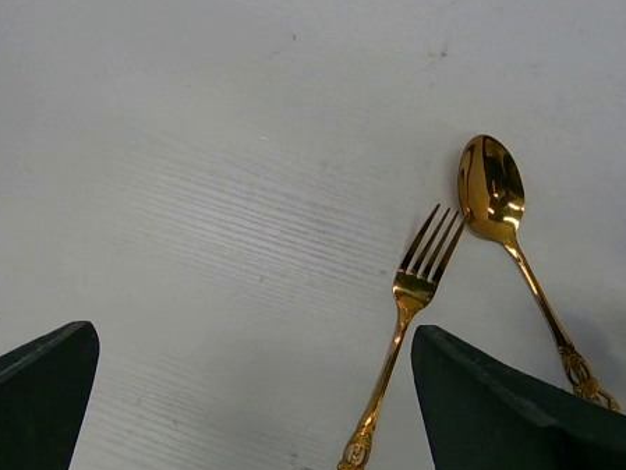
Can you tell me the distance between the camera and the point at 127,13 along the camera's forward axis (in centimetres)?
34.4

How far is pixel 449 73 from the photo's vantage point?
359 millimetres

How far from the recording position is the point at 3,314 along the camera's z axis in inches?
12.37

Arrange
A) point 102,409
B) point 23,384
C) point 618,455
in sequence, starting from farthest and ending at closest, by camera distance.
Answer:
point 102,409 → point 23,384 → point 618,455

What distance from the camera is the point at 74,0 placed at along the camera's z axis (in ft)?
1.121

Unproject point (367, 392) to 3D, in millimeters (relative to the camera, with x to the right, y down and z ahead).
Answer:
(33, 96, 330)

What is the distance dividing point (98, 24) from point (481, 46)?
24.4 cm

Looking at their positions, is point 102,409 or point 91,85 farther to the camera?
point 91,85

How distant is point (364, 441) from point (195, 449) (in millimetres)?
102

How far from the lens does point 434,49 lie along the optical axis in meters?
0.360

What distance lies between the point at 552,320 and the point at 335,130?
0.180 metres

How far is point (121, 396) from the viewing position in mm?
315

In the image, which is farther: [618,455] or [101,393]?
[101,393]

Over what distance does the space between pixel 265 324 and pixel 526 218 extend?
0.580 ft

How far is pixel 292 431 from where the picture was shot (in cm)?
32.3

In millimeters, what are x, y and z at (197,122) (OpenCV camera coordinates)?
(-72, -70, 340)

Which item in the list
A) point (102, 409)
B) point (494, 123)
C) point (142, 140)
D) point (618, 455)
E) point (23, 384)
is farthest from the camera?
point (494, 123)

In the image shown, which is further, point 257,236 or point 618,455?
point 257,236

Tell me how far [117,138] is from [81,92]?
0.037 m

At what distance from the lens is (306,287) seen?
334mm

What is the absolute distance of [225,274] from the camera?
330 millimetres

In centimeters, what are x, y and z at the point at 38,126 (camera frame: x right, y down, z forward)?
(-17.0, -6.8, 33.0)

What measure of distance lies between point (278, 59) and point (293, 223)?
0.105m
